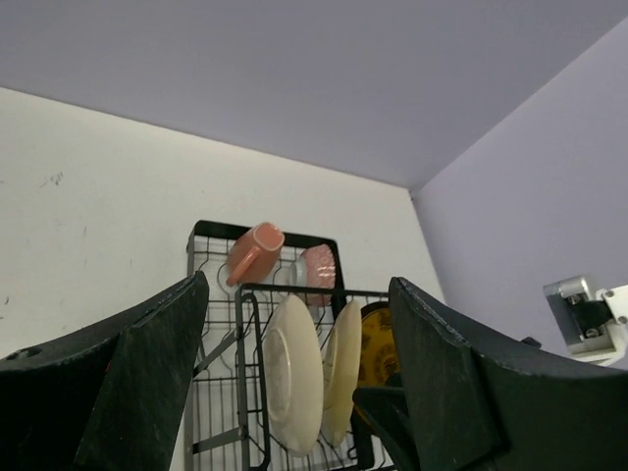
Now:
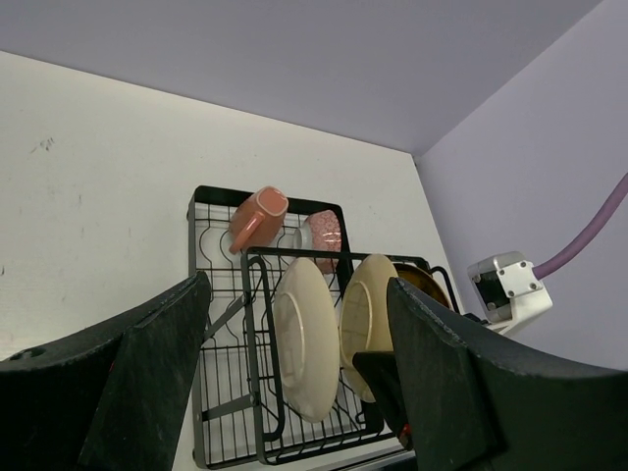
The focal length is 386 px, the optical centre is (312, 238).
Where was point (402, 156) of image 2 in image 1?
[399, 191]
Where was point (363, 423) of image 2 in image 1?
[355, 458]
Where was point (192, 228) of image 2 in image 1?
[191, 260]
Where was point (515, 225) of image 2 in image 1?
[507, 261]
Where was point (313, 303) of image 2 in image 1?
[300, 339]
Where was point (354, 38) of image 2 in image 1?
[350, 83]
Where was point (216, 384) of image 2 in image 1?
[208, 415]
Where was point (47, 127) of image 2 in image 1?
[58, 162]
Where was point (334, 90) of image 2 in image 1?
[331, 130]
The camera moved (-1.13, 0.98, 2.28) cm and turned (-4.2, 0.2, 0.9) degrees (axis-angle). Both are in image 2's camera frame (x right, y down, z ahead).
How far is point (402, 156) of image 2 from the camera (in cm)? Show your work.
Match in image 1: (399, 191)
Lens distortion: small
Without the rotation = (399, 191) rotated by (4.2, -0.2, -0.9) degrees = (398, 161)
Shift in y = 161 − 156 = 5 px, too small to triangulate
Depth by eye ≈ 107.5 cm
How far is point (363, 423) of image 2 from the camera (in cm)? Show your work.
Match in image 1: (355, 458)
Lens distortion: small
Without the rotation = (355, 458) rotated by (4.2, -0.2, -0.9) degrees = (355, 421)
Shift in x = 355 − 363 = -8 px, too small to triangulate
Depth by eye ≈ 63.7 cm
